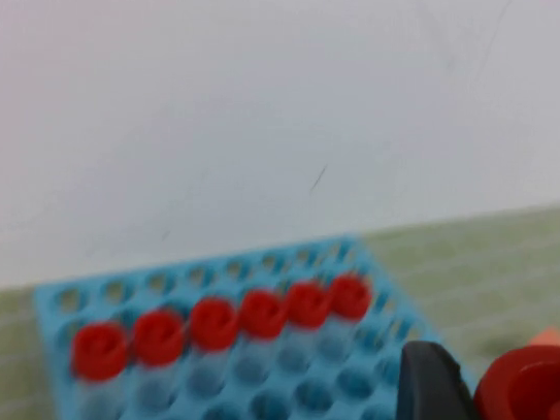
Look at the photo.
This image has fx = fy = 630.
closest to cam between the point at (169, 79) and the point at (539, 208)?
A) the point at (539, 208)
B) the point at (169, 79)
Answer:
B
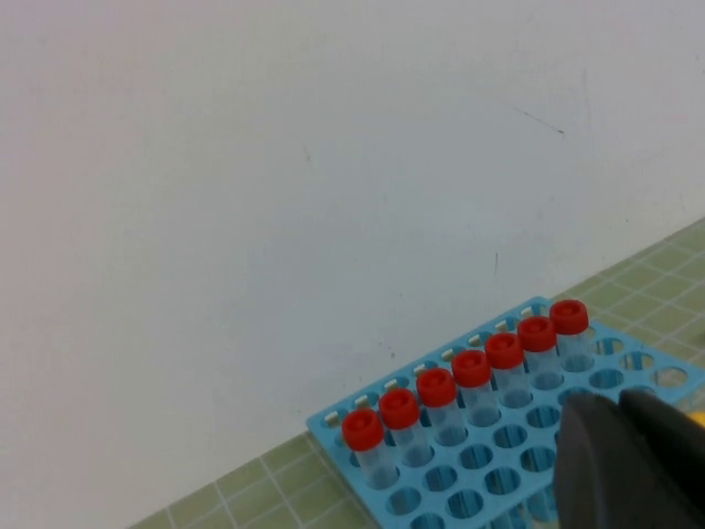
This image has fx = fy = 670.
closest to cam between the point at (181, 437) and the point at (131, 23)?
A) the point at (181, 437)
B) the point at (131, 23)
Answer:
B
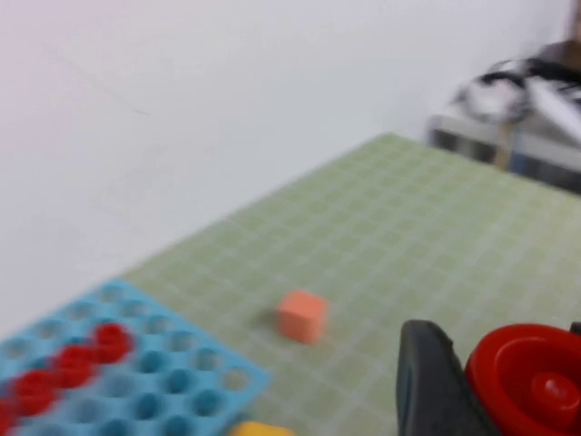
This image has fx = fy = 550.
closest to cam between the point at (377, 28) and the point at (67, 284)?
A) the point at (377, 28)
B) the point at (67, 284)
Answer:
B
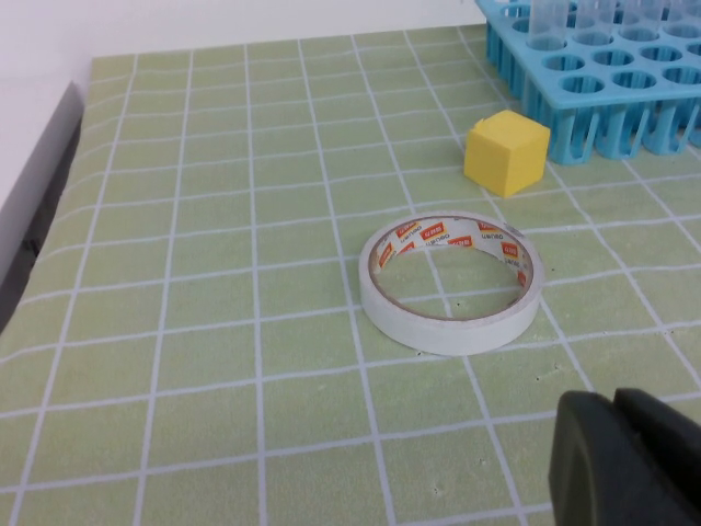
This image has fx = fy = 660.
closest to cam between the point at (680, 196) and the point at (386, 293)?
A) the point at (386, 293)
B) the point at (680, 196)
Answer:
A
